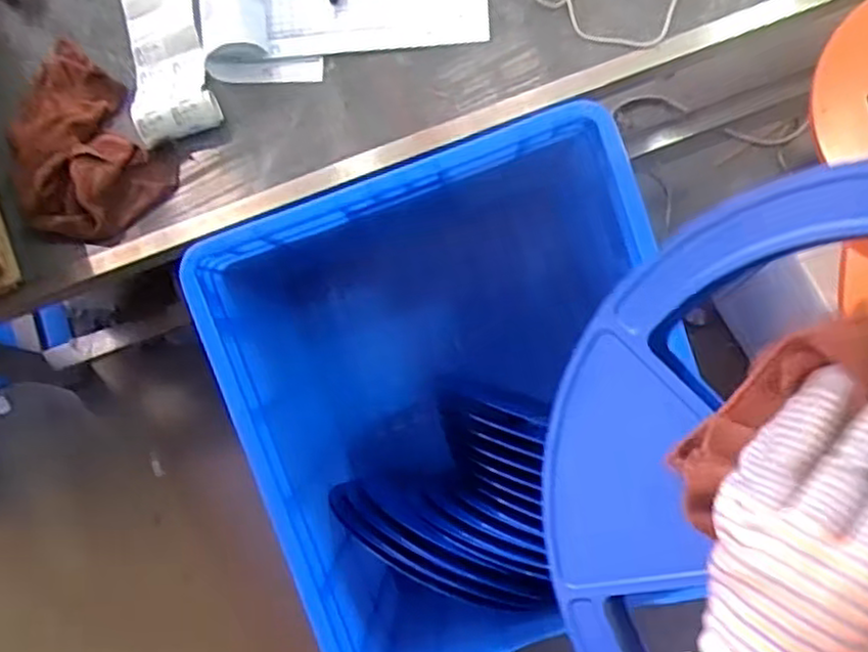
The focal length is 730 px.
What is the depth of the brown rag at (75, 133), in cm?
83.3
